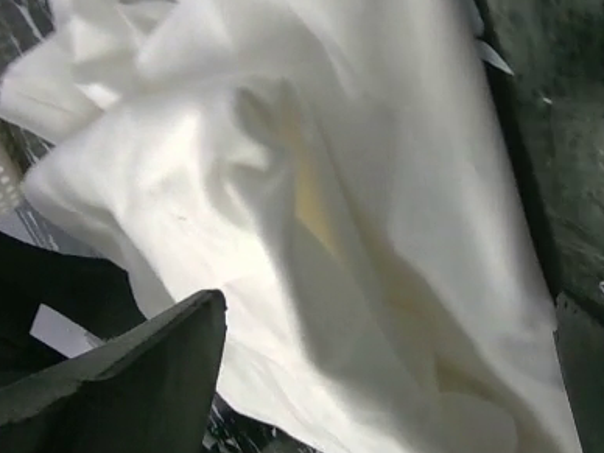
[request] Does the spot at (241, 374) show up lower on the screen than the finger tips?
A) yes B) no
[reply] A) yes
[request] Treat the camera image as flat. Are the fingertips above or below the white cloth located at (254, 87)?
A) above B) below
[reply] B) below
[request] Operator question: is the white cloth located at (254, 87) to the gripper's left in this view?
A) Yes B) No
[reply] A) Yes
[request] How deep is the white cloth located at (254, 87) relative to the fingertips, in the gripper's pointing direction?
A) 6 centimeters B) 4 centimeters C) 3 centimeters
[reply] B) 4 centimeters
